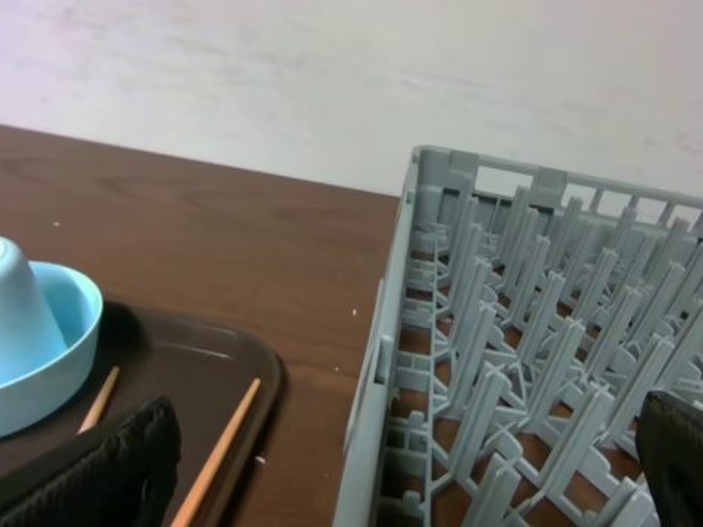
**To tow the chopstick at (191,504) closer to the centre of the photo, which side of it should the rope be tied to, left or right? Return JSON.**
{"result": "right"}

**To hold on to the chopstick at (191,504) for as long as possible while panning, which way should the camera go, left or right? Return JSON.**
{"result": "left"}

